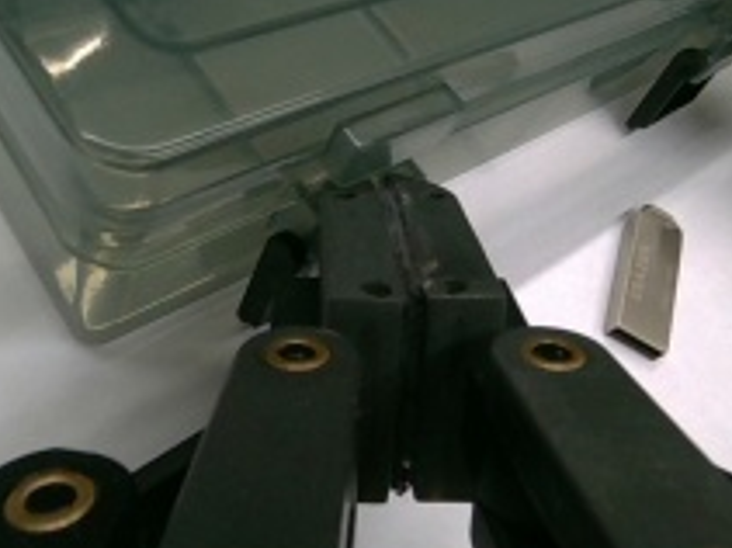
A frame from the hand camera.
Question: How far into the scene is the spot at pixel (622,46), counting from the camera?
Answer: ~149mm

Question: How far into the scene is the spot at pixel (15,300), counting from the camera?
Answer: ~116mm

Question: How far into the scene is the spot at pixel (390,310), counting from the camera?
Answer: ~75mm

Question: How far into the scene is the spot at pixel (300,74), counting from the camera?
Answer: ~92mm

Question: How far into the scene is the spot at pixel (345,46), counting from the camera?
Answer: ~97mm

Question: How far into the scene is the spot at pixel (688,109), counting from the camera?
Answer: ~211mm

